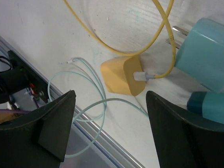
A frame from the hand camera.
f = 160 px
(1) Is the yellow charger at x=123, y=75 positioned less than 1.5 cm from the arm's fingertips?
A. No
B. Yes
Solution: A
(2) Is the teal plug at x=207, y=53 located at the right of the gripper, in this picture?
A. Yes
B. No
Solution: A
